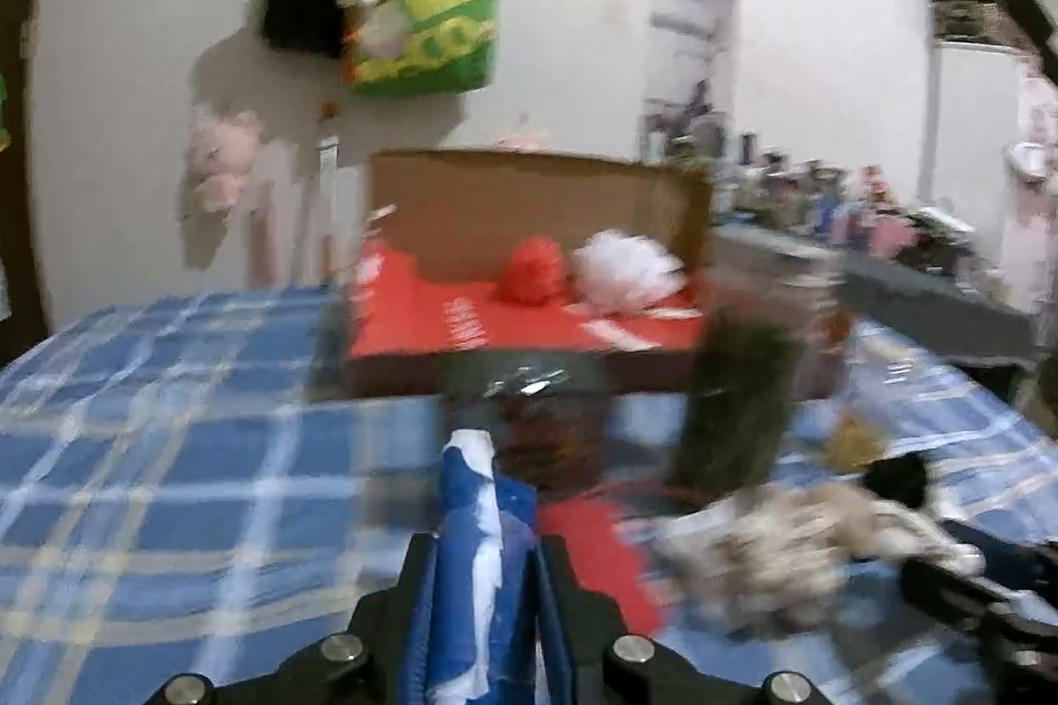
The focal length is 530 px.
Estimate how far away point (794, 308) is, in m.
0.177
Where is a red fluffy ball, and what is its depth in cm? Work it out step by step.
Pixel: (530, 271)
Edge pixels: (503, 269), (566, 274)
Span in the image = √((566 - 503)² + (274 - 269)²) = 63 px
True span ≈ 5.6 cm
Depth = focal length × true span / span in the image = 530 × 5.6 / 63 = 47.1 cm
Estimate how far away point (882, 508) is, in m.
0.162
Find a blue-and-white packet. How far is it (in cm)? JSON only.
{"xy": [485, 594], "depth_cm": 10.3}
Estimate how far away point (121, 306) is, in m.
0.471
